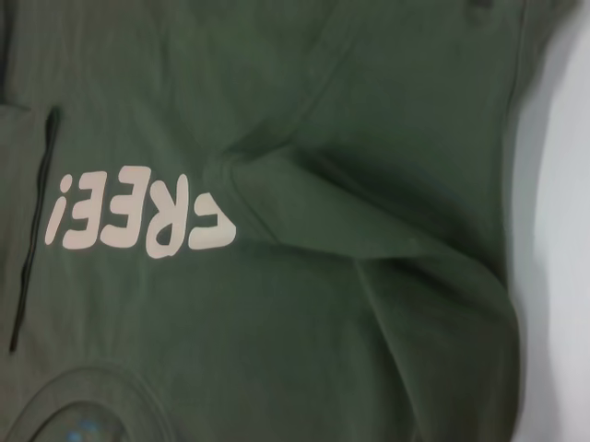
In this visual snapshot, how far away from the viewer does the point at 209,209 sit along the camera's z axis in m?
0.316

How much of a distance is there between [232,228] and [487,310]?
141 millimetres

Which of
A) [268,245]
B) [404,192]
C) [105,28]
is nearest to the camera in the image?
[404,192]

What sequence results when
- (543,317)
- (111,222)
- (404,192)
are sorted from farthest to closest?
1. (111,222)
2. (404,192)
3. (543,317)

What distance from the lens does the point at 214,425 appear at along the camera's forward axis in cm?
27.8

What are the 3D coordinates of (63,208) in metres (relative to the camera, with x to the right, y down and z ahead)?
(-0.168, -0.010, 0.398)

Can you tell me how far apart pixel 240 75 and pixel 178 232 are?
9.9 cm

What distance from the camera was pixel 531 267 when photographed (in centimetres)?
21.7

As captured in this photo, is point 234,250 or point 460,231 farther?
point 234,250

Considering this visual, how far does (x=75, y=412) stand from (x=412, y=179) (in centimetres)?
24.2

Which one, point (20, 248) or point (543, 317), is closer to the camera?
point (543, 317)

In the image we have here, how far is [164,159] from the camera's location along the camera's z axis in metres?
0.349

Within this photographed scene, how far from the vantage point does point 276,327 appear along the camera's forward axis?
0.888 ft

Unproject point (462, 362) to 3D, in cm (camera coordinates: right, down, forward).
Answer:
(6.3, 5.4, 22.0)

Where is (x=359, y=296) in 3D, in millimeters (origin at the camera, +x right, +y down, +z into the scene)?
(26, 33, 247)

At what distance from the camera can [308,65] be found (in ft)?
0.986

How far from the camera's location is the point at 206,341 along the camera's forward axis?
0.294m

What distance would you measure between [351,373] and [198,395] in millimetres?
90

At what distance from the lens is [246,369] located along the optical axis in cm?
27.4

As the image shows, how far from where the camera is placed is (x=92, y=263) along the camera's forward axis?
36.3 centimetres

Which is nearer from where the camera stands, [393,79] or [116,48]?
[393,79]

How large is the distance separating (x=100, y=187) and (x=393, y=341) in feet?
0.787

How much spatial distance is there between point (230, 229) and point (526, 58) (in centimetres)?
16.6
